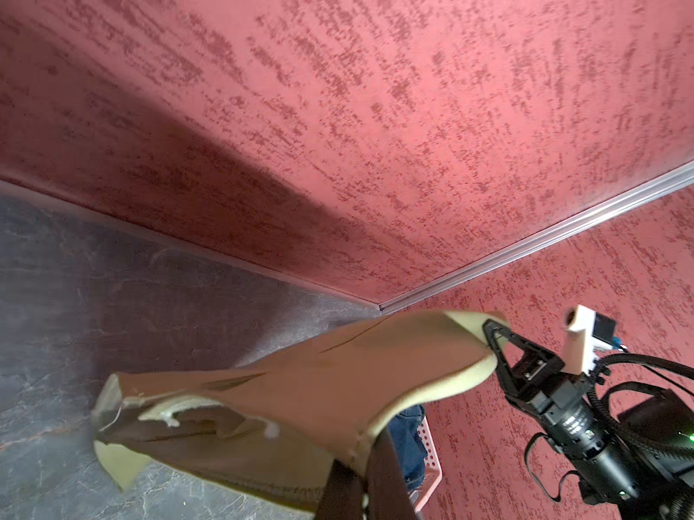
(1) camera to the spot at pixel (x=472, y=446) distance pls
Solution: 77.9 cm
(2) depth from camera for the spot at pixel (x=149, y=489)
Solution: 37.9 cm
(3) Need to know if the spot at pixel (x=611, y=152) is further from the camera than the spot at pixel (x=533, y=407). Answer yes or no.
Solution: Yes
